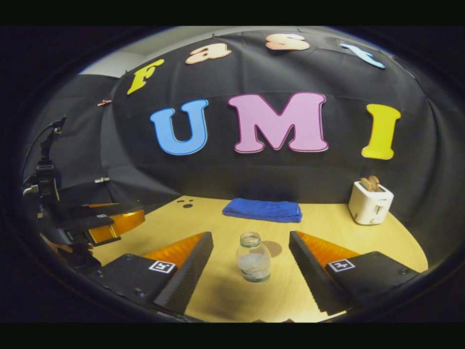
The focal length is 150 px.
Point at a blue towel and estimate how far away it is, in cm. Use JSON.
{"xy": [282, 211], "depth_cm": 65.2}
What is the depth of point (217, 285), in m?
0.297
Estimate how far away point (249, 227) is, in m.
0.601
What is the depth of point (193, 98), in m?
0.474
